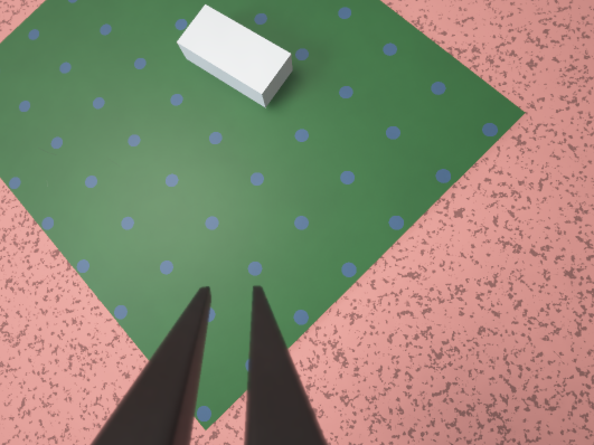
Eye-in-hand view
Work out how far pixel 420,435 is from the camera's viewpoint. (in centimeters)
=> Looks like 21.4cm.
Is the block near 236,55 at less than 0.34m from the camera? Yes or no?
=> Yes.
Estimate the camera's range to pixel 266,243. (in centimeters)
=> 23.5cm, roughly.
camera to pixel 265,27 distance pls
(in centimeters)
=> I'd estimate 26.1cm.
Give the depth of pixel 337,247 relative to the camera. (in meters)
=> 0.233m, roughly.
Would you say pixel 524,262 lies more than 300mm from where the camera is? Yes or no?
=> No.
